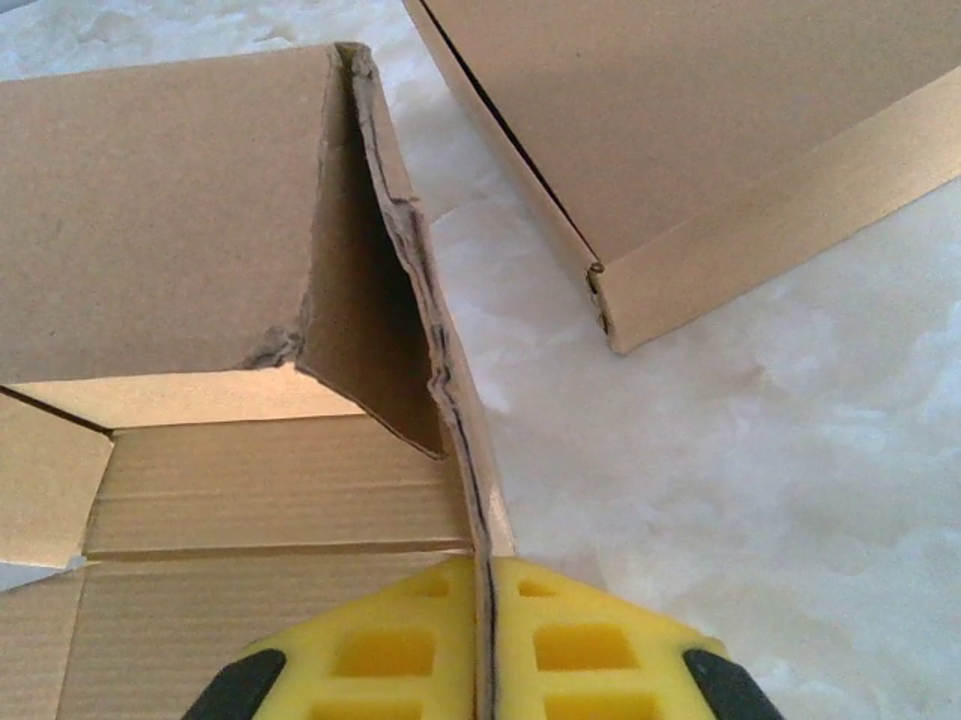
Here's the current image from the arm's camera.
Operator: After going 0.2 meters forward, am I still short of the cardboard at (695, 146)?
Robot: no
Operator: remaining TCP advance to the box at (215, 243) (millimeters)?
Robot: 17 millimeters
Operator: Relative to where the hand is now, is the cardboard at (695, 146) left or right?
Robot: right
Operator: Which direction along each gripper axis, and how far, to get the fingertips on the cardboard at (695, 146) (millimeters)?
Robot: right by 62 millimeters, up by 56 millimeters, forward by 111 millimeters
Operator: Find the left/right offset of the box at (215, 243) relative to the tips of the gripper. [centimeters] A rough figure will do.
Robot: left by 4 centimeters
